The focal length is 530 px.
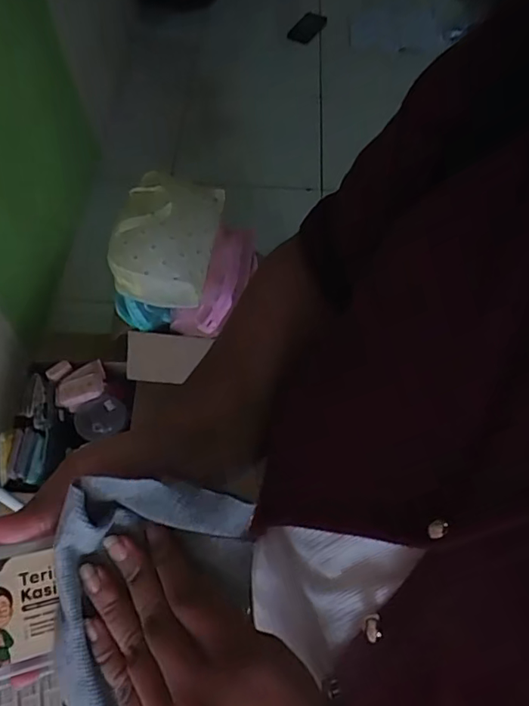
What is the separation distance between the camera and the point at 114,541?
0.922 ft

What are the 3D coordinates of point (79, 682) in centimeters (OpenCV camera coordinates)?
(-9.1, 16.2, 26.2)

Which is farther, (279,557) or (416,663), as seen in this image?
(279,557)

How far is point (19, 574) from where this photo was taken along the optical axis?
0.269 metres

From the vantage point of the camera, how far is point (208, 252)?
32.51 inches

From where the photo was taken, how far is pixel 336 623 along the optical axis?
252 millimetres

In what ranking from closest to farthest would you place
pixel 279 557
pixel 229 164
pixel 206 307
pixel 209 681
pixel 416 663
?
pixel 416 663, pixel 209 681, pixel 279 557, pixel 206 307, pixel 229 164

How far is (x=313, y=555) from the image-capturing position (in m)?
0.268

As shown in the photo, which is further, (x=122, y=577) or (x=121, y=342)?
(x=121, y=342)

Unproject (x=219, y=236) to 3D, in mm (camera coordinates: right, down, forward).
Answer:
(-73, -189, 866)

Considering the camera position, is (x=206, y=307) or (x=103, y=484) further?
(x=206, y=307)

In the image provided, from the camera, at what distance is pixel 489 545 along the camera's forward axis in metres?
0.191

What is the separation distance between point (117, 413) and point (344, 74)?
1362mm

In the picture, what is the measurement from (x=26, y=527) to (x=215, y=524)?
0.097m

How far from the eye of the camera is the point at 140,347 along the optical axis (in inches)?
36.01

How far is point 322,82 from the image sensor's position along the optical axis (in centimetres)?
168.0

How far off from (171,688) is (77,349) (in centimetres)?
90.2

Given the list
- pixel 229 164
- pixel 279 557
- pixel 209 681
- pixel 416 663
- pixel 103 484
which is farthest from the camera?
pixel 229 164

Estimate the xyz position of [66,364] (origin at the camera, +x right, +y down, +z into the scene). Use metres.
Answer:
(-0.365, 0.022, 0.978)

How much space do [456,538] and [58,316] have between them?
1.047 metres

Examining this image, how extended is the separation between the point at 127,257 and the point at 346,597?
63.9 centimetres

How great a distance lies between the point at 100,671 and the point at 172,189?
2.345 feet

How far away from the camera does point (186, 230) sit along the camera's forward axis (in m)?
0.812
